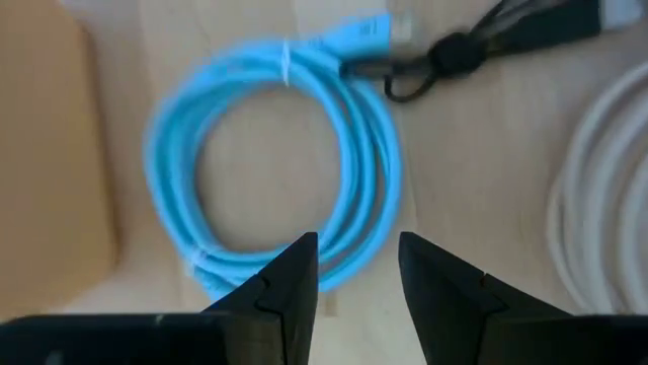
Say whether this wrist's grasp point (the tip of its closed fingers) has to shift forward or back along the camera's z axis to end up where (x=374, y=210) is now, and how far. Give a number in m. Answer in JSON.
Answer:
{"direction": "forward", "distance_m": 0.056}

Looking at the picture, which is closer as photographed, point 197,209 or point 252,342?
point 252,342

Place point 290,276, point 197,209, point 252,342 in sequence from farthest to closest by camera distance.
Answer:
1. point 197,209
2. point 290,276
3. point 252,342

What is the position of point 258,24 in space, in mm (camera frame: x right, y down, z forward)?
(-37, -87, 177)

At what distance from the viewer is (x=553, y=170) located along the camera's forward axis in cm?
14.9

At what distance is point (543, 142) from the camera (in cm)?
14.9

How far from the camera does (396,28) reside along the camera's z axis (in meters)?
0.148

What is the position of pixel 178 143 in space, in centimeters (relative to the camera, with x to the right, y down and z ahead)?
(-7.9, -2.3, 17.4)

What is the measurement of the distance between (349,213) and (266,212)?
0.047 metres

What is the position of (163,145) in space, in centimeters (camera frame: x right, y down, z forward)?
(-8.6, -2.1, 17.2)

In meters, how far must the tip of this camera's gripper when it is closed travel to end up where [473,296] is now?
0.049

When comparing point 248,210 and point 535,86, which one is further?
point 248,210

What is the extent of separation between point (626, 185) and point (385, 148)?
0.102 m

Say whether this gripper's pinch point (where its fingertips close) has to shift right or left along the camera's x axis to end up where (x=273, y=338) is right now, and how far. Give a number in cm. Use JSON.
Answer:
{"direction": "left", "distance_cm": 1.9}

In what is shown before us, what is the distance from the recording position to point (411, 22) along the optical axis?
15.9cm

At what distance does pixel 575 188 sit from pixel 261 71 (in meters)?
0.155

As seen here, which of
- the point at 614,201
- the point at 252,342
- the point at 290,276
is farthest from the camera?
the point at 614,201

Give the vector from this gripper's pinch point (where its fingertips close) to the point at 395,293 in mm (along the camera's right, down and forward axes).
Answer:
(25, 36, 57)

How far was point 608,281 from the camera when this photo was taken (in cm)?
14.3

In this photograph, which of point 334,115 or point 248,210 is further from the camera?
point 248,210

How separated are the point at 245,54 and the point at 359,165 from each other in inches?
3.12

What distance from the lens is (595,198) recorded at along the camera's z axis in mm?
141

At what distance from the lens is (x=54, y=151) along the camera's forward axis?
165mm

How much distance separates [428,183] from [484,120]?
0.039 m

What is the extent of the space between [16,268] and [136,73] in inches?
4.66

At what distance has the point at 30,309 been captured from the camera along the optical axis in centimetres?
14.4

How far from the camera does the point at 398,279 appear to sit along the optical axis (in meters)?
0.166
